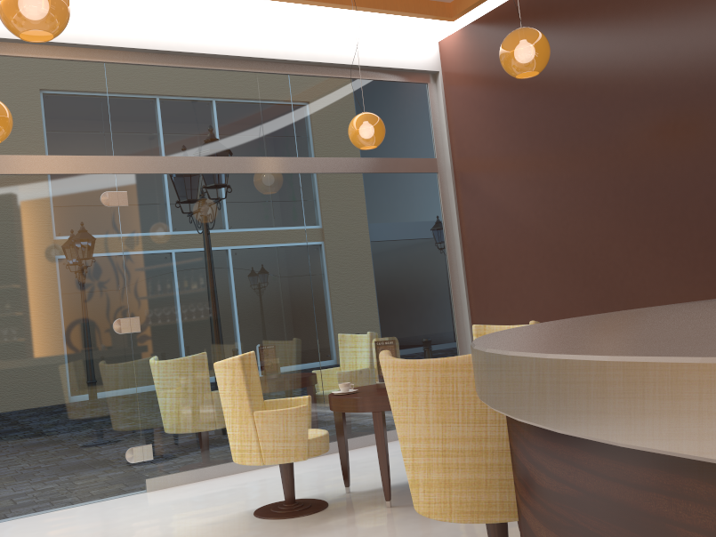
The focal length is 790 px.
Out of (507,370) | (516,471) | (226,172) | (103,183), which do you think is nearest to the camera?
(507,370)

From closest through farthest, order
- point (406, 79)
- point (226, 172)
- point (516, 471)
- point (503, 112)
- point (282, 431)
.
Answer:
point (516, 471) → point (282, 431) → point (226, 172) → point (503, 112) → point (406, 79)

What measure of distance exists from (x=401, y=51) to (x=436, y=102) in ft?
2.06

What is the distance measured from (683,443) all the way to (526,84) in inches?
255

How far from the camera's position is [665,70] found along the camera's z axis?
565cm

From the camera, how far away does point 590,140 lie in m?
6.33

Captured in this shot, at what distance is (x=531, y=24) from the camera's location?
6.82m

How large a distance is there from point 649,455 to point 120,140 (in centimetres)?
590

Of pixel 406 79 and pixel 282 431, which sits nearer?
pixel 282 431

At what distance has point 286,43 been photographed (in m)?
7.01

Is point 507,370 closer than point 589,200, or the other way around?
point 507,370

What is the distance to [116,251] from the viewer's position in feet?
20.0

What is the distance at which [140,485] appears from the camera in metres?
6.00

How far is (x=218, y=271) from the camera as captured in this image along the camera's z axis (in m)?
6.53

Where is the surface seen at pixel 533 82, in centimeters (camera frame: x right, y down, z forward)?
(150, -160, 685)

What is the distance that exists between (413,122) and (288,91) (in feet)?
4.45

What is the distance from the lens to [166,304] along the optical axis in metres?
6.27

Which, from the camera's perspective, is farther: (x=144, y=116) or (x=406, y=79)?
(x=406, y=79)

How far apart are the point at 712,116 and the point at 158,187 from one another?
162 inches

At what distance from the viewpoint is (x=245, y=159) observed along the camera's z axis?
6.76 metres

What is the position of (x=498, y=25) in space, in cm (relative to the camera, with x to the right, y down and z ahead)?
(126, -219, 717)

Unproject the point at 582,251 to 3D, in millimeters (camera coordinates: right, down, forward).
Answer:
(1821, -140, 6482)

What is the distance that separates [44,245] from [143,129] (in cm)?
124
